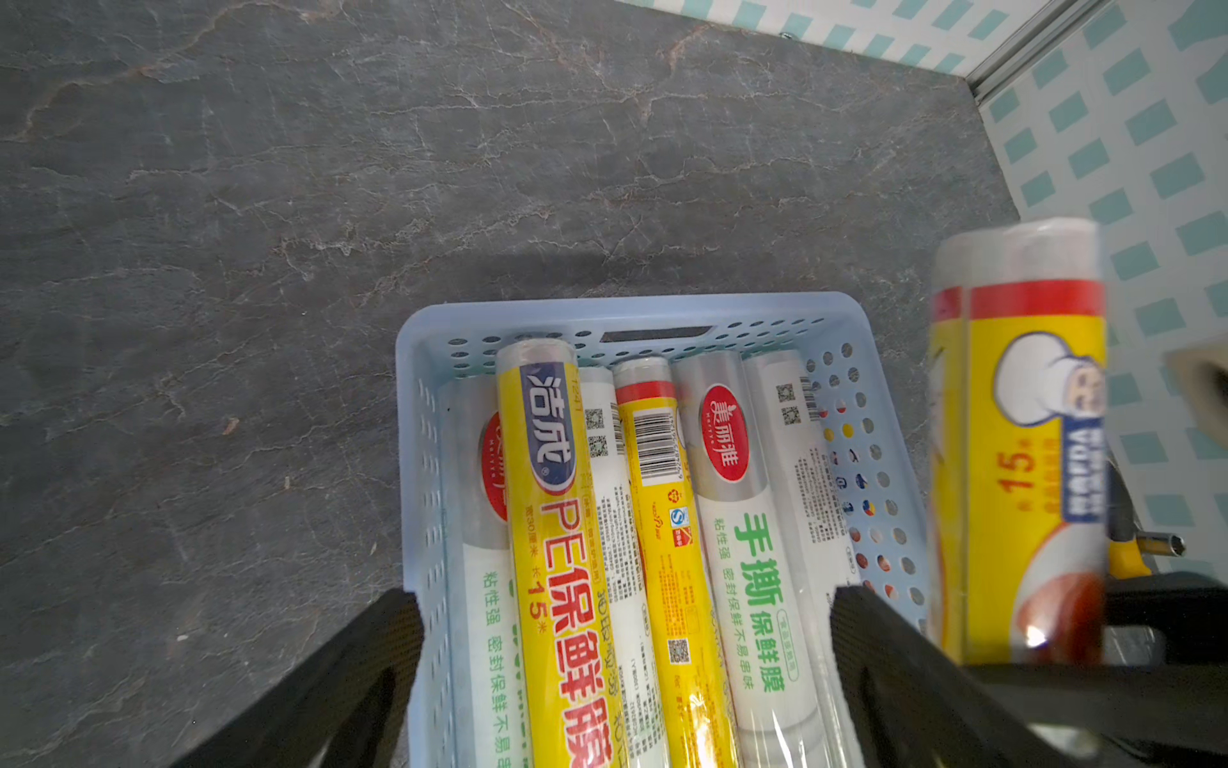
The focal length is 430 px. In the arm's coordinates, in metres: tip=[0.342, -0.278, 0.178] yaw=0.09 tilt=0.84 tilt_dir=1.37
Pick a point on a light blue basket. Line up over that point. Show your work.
Light blue basket: at (449, 340)
Where the gripper would land: (554, 578)
Error right in the image ≈ -0.049 m
Error up in the image ≈ 0.092 m
Image right, in the arm's axes = (cos(yaw), sin(yaw)) = (cos(0.09), sin(0.09)) = (0.996, 0.090)
Image up, in the arm's axes = (-sin(yaw), cos(yaw)) = (-0.090, 0.996)
Move = error right × image right + error up × image up = -0.049 × (0.996, 0.090) + 0.092 × (-0.090, 0.996) = (-0.057, 0.087) m
Target = tip + move = (0.342, -0.278) + (-0.057, 0.087) = (0.285, -0.191) m
Distance to move = √((-0.057)² + 0.087²) = 0.104 m
Already lined up (within 0.02 m)? 0.104 ≥ 0.02, so no
